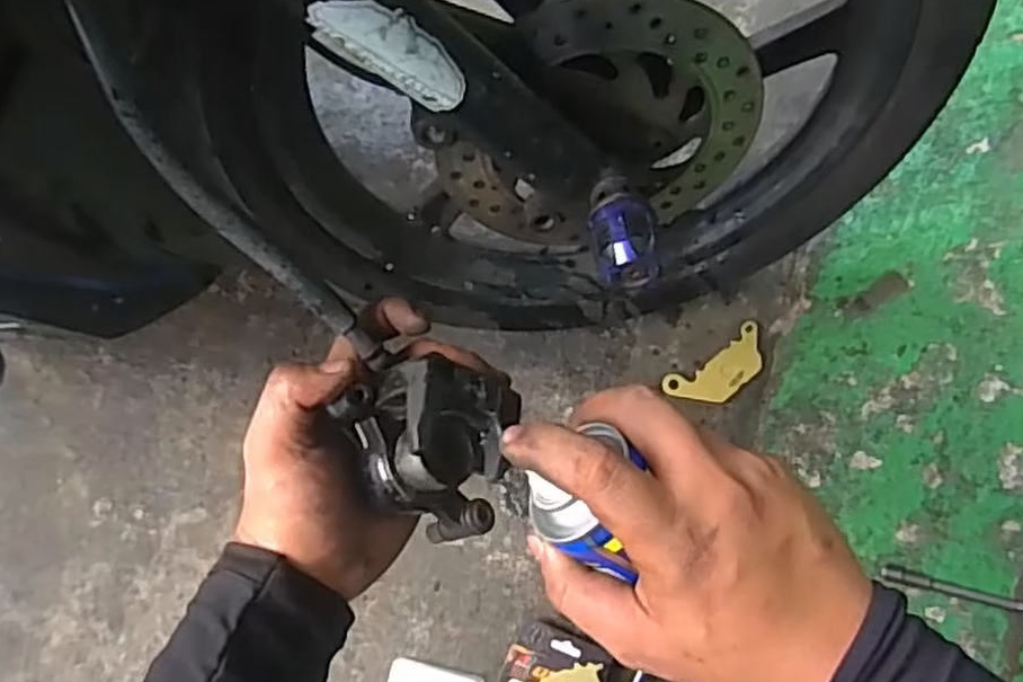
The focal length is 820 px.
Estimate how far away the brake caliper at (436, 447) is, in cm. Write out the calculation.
Edge pixels: (329, 409), (520, 409)
Physical size: about 8.9 cm
Size in pixels = 520 - 329 = 191 px
Distance = focal length * physical size / size in pixels = 820 * 8.9 / 191 = 38.2 cm
